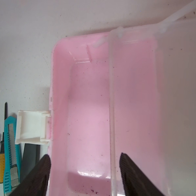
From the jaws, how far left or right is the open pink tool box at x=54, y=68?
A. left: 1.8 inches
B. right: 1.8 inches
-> A.
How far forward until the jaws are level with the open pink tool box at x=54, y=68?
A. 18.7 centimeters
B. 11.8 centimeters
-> B.
